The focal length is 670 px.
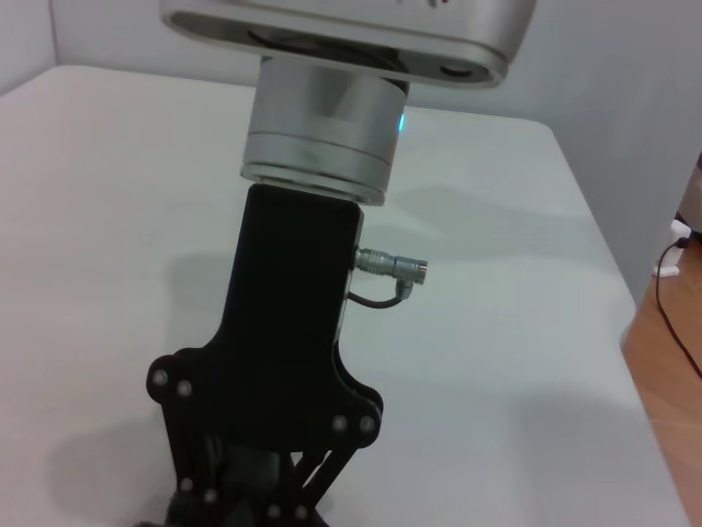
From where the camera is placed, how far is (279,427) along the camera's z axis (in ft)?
0.79

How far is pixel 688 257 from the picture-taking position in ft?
7.49

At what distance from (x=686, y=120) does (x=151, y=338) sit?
2.309 feet

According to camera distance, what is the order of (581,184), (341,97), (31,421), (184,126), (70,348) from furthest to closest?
(581,184), (184,126), (70,348), (31,421), (341,97)

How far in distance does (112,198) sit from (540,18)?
20.45 inches

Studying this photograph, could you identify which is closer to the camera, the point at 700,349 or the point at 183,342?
the point at 183,342

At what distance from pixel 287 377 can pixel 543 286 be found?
12.17 inches

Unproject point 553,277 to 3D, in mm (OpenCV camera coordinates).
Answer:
(159, 8, 510)

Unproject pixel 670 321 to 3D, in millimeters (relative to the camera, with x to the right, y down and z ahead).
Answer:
(938, 157, 1939)

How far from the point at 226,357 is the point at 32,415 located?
0.522ft

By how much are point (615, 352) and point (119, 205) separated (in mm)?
384

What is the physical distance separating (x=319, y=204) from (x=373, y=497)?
0.512 ft

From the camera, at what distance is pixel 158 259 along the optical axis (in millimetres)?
476

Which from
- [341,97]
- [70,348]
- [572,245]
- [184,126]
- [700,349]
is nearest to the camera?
[341,97]

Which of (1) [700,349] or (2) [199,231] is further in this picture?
(1) [700,349]

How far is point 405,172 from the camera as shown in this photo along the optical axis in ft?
2.15

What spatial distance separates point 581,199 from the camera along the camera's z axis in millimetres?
639

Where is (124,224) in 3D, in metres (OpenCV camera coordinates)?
(-0.168, -0.032, 0.514)

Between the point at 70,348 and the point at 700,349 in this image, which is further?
the point at 700,349

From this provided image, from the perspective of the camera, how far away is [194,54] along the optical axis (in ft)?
2.67

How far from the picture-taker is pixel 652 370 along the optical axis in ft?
5.68

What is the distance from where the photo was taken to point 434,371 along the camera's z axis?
1.316 ft

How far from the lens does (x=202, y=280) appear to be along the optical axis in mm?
459
